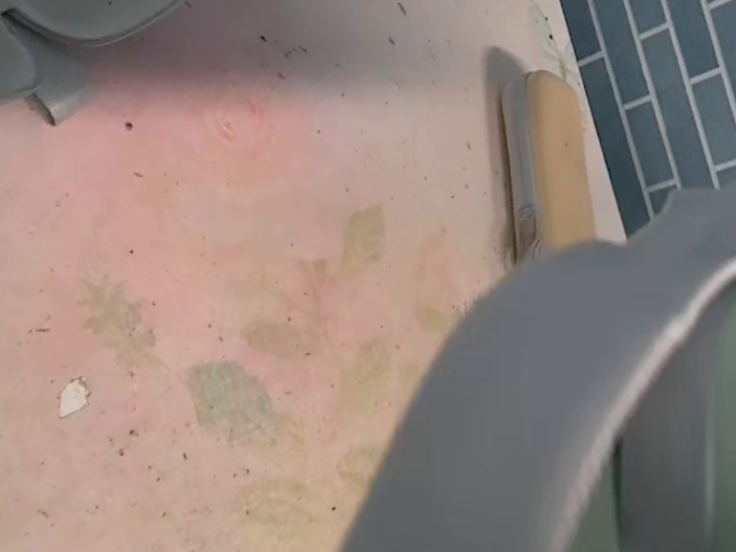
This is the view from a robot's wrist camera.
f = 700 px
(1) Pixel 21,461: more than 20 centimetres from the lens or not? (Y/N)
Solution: Y
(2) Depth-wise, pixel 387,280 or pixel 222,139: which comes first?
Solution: pixel 222,139
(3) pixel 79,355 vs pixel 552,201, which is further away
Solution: pixel 552,201
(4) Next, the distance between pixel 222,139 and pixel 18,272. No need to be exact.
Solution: roughly 10 centimetres
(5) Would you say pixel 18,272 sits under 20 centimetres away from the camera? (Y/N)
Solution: N
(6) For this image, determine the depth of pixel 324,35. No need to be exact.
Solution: roughly 42 centimetres
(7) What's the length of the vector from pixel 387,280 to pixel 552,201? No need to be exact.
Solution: roughly 15 centimetres
